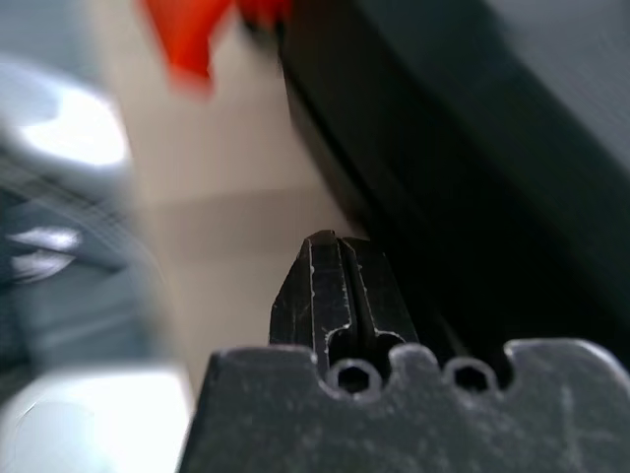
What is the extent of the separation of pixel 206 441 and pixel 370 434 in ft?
0.057

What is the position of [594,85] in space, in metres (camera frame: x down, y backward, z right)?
(-0.025, -0.064, 0.047)

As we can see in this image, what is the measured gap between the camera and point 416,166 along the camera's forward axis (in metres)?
0.070

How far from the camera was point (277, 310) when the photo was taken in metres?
0.065

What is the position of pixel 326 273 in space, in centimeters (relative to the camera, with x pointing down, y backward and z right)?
(0.7, -7.0, 0.3)

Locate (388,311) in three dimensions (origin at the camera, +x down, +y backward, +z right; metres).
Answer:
(0.012, -0.063, 0.013)

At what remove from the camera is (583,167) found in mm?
55

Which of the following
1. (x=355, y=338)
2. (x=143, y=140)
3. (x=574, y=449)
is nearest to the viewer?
(x=574, y=449)

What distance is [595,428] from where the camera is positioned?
1.63 inches

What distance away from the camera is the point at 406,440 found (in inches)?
1.57

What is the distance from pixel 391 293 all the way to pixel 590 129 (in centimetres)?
3.9

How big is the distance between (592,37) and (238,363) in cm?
8.6

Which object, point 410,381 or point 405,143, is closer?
point 410,381

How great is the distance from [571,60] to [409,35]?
0.091 feet

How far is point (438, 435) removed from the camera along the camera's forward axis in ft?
0.132

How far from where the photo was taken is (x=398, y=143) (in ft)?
0.239

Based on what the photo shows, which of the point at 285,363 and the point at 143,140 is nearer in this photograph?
the point at 285,363

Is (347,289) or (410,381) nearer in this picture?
(410,381)

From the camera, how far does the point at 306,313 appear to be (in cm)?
6.2

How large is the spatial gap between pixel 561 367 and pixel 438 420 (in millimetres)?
19

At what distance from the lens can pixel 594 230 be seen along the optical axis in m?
0.053

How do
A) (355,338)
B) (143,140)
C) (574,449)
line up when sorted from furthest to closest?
(143,140), (355,338), (574,449)
